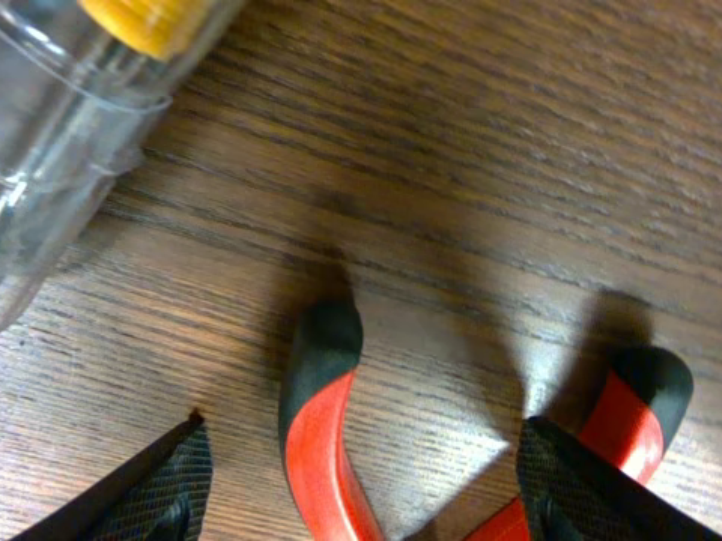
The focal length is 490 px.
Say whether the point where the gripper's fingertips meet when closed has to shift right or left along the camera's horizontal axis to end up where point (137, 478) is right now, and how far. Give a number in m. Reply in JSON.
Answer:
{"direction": "left", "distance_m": 0.032}

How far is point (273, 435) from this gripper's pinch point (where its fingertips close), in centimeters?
1.8

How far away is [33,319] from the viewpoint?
85 millimetres

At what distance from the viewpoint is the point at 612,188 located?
80 mm

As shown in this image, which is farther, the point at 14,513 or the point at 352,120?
the point at 14,513

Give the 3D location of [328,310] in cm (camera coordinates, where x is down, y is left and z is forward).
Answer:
(0.7, 0.5, 8.1)

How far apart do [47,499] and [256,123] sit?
89mm

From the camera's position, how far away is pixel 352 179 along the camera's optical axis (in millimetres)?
77

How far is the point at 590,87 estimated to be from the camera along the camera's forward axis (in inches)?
2.89

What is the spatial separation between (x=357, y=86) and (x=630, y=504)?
0.067m

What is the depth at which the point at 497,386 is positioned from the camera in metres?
0.094

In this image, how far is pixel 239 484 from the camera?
0.331 feet

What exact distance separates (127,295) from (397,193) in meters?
0.049

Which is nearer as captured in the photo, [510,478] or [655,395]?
[655,395]

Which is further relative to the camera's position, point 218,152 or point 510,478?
point 510,478

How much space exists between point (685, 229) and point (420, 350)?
51 mm

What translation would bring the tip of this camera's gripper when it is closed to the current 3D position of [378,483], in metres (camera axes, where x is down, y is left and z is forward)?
(0.011, -0.003, 0.007)

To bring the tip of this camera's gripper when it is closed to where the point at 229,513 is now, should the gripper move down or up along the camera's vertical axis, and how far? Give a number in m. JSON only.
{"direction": "down", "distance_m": 0.018}

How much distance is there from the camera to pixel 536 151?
0.077 m

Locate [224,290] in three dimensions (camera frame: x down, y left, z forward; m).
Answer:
(0.003, 0.023, 0.084)

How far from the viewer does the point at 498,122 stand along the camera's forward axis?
75mm

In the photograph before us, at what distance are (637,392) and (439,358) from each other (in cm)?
3.4

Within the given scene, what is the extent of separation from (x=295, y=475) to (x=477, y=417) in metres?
0.037

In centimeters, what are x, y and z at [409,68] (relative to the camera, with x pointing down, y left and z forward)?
(-3.0, -0.7, 7.1)

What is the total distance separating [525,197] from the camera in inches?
3.13
